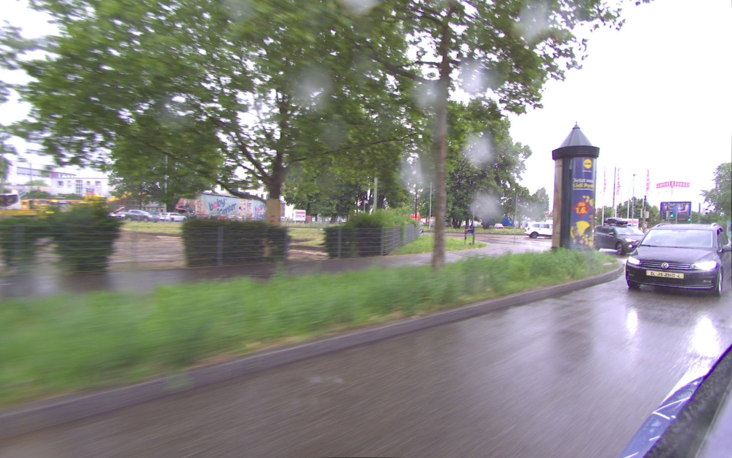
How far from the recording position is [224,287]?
7.91 m

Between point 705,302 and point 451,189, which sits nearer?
point 705,302

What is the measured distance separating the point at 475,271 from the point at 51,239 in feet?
35.9

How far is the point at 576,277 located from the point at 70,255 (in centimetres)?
1371

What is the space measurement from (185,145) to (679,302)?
15.0m

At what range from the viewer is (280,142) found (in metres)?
12.6

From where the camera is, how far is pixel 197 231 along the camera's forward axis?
12.5 meters

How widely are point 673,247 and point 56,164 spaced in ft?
65.1

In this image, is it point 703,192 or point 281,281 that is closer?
point 281,281

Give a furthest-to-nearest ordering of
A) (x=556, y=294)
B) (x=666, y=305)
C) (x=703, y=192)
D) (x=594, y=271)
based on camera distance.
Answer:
(x=703, y=192)
(x=594, y=271)
(x=556, y=294)
(x=666, y=305)

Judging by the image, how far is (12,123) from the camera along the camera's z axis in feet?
44.0

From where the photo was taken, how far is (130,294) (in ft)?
22.8

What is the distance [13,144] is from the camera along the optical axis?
14051mm

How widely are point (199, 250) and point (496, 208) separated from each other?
60351 mm

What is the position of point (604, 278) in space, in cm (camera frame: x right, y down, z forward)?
(699, 148, 1088)

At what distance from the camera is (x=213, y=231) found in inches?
502

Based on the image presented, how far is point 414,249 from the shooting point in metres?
19.5

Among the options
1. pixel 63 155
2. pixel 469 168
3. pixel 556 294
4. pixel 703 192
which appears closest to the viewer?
pixel 556 294

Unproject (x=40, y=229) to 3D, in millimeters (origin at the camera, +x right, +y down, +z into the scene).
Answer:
(-8394, 124, 9913)

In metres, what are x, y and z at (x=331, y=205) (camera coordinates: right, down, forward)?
(-5.50, -3.45, 71.48)

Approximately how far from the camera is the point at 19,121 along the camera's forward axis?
14.0 metres

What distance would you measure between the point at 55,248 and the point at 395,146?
12.4 metres

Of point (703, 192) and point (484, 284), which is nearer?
point (484, 284)
